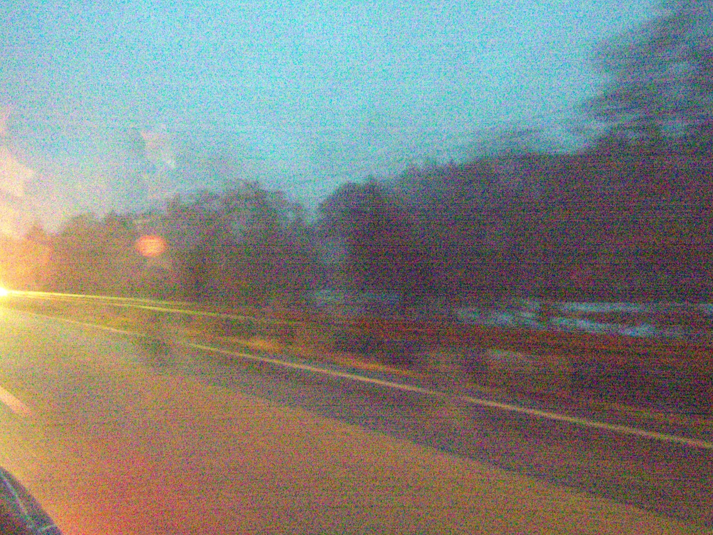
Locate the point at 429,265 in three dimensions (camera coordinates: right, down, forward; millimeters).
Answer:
(6147, -162, 37748)

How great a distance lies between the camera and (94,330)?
1213 centimetres

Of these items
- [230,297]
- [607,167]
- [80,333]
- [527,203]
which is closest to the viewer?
[80,333]

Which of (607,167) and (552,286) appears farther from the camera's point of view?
(552,286)

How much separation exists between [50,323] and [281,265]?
33.0 meters

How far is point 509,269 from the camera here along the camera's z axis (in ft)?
87.4

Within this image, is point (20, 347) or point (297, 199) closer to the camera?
point (20, 347)

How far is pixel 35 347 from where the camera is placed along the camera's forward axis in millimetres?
9363

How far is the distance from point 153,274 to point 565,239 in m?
39.8

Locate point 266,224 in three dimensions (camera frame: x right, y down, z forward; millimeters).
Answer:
(-10304, -4797, 51130)

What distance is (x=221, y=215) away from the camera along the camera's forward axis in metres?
50.6

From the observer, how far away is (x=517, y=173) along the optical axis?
28.0m

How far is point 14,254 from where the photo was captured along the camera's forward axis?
194ft

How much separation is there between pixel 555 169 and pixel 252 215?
35.1 metres

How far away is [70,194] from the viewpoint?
11.3 ft

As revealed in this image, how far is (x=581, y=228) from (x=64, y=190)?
91.8ft

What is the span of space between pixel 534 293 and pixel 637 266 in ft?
18.1

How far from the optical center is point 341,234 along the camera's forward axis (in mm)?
35751

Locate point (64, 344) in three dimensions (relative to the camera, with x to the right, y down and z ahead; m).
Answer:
(-6.31, 1.63, 9.78)

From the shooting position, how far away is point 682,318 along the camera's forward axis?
58.8 ft

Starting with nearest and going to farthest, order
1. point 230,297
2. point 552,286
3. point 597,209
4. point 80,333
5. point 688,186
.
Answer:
point 80,333 < point 688,186 < point 597,209 < point 552,286 < point 230,297

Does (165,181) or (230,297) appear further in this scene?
(230,297)

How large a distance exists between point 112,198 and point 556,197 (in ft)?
70.9
